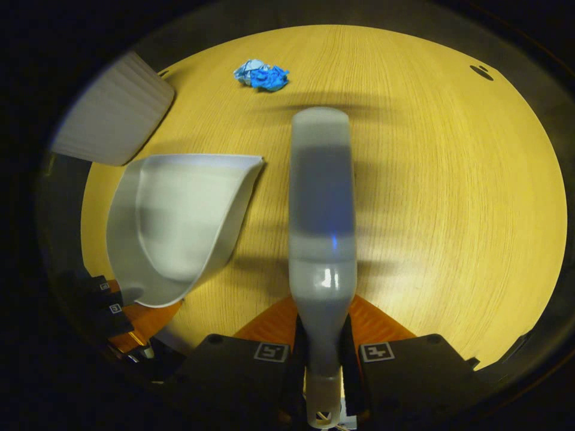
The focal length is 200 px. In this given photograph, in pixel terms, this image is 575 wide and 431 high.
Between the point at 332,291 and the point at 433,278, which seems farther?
the point at 433,278

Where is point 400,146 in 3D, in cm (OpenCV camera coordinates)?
(9.5, -7.0, 13.5)

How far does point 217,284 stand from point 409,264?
0.570 ft

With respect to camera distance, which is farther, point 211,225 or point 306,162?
point 211,225

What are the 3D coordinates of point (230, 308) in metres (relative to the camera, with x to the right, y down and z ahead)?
(-0.059, 0.101, 0.161)

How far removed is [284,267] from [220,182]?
0.349 ft

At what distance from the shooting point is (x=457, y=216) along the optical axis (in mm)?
117

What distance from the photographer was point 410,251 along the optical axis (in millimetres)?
127

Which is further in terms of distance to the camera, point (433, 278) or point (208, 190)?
point (208, 190)

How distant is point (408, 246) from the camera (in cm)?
12.8

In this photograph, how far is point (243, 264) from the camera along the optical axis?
160 mm

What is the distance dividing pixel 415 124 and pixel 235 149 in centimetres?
17.8

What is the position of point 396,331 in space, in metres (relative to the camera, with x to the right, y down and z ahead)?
(0.053, 0.067, 0.068)

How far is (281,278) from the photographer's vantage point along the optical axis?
0.152 m

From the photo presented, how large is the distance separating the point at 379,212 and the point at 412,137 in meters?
0.090

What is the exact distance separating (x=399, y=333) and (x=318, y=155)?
0.109 meters

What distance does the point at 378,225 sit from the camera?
5.33 inches

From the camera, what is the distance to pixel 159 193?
0.191 metres

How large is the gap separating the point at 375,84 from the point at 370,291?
0.238 m

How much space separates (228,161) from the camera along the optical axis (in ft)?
0.565

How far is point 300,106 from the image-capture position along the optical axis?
0.163 m
